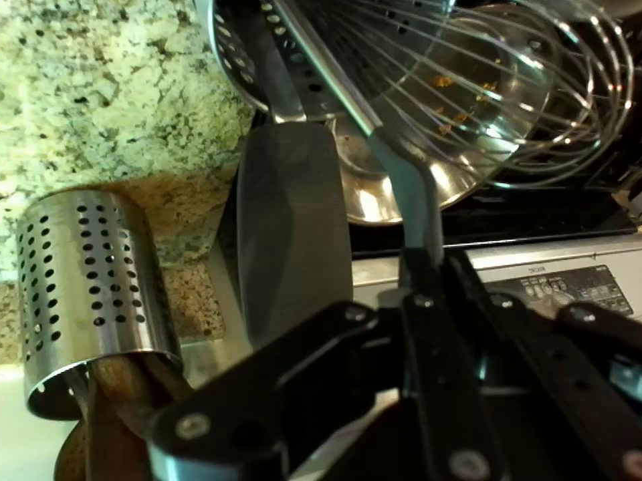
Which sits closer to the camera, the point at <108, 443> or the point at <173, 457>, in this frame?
the point at <173, 457>
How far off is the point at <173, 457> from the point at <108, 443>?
~11.3 inches
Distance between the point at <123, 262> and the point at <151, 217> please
~4.4 inches
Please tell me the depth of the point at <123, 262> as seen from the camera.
~17.2 inches
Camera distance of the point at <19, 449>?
~18.0 inches
